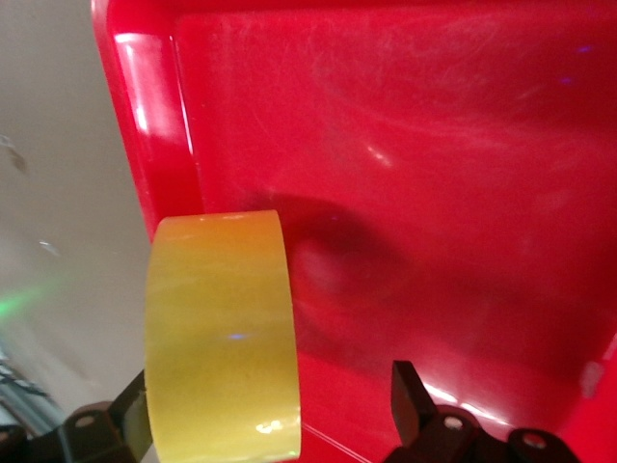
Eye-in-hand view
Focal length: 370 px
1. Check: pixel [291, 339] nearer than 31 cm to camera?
yep
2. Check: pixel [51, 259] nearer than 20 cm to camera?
nope
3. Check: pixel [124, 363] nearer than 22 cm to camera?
nope
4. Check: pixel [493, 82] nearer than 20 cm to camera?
yep
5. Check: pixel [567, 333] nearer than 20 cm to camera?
yep
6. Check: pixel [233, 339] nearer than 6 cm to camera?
nope
